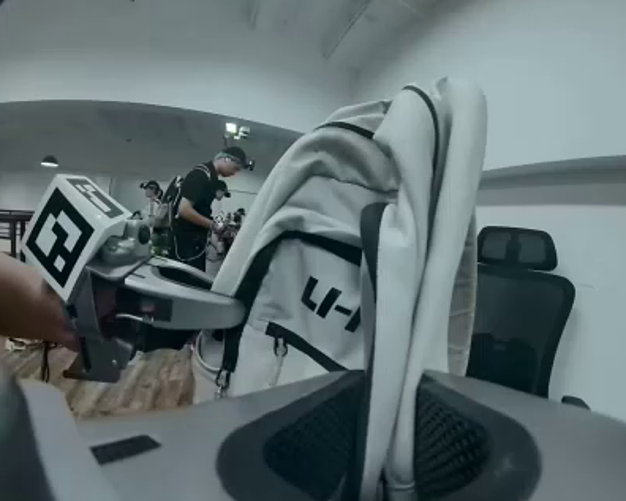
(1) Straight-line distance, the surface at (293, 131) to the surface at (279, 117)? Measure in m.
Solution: 0.20 m
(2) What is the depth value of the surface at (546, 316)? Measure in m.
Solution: 0.58 m
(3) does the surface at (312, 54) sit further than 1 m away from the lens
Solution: Yep
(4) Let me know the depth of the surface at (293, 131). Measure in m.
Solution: 2.34 m
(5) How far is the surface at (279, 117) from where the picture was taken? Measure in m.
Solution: 2.23 m
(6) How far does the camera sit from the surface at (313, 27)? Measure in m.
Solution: 2.00 m
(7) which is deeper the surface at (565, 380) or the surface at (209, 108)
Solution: The surface at (209, 108)
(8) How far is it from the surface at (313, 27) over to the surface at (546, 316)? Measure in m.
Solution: 3.09 m
